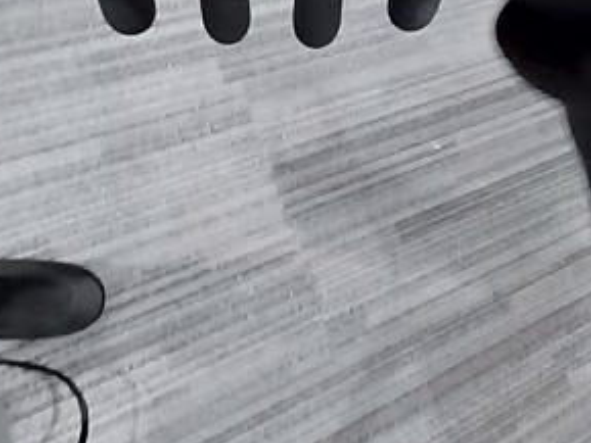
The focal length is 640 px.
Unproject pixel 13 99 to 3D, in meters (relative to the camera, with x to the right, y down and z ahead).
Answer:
(-0.255, -0.112, 0.583)

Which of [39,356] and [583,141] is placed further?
[39,356]

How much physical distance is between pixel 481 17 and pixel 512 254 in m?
0.30

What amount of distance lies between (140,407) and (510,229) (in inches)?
18.51

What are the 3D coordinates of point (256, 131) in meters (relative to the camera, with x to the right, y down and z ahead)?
(-0.040, -0.095, 0.666)

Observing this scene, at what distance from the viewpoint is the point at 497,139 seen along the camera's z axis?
784mm

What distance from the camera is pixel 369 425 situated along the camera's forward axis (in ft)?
2.30

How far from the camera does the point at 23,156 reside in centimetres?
58.4

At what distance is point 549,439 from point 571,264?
21.5 cm

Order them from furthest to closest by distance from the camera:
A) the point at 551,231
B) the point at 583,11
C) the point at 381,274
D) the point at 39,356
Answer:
the point at 551,231 → the point at 381,274 → the point at 39,356 → the point at 583,11

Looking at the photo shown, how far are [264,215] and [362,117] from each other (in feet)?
0.53

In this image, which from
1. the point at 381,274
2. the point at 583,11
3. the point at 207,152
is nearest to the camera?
the point at 583,11

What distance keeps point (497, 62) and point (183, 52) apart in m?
0.40

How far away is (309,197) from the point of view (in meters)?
0.69

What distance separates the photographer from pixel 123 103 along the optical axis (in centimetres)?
61.6

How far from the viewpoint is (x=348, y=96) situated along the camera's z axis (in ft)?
2.32

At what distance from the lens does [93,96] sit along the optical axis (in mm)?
607

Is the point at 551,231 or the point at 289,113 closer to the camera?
the point at 289,113

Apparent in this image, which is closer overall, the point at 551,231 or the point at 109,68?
the point at 109,68

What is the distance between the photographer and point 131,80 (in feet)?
2.04

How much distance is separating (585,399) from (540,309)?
0.427 feet

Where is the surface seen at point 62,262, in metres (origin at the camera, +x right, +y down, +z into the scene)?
(-0.210, 0.036, 0.592)

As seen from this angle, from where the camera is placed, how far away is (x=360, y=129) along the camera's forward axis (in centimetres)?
71.2
